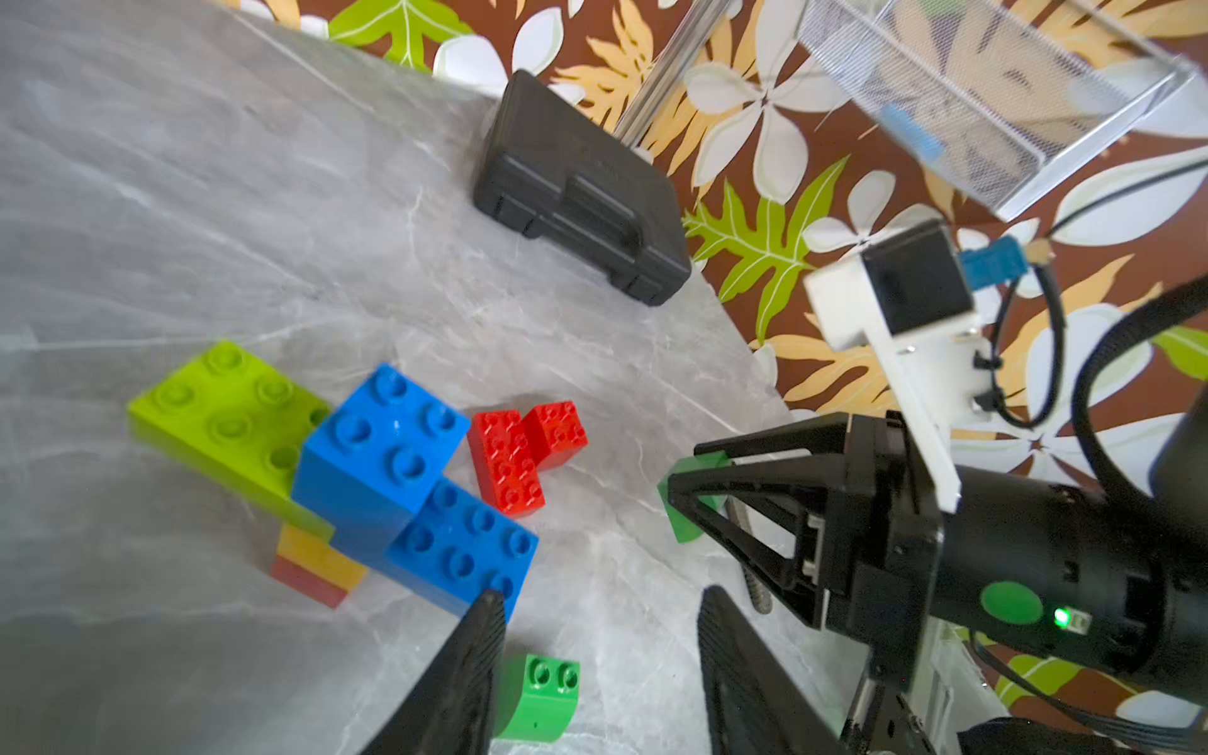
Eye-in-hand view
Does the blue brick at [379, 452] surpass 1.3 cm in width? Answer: Yes
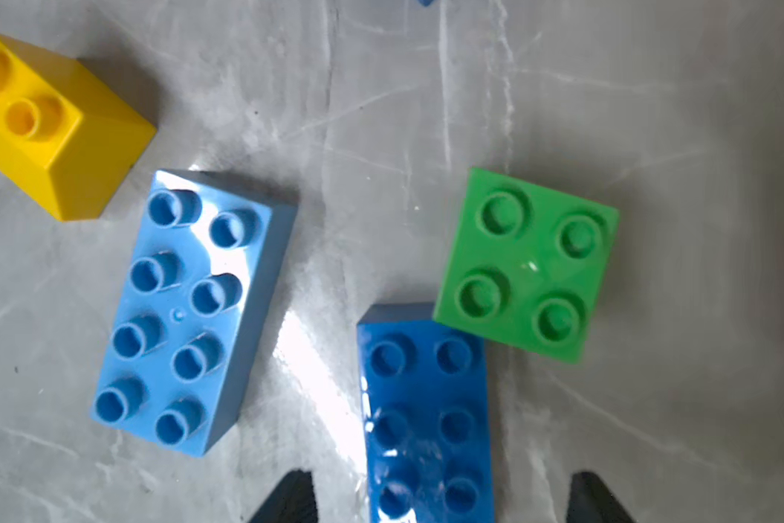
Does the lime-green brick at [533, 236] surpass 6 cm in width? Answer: No
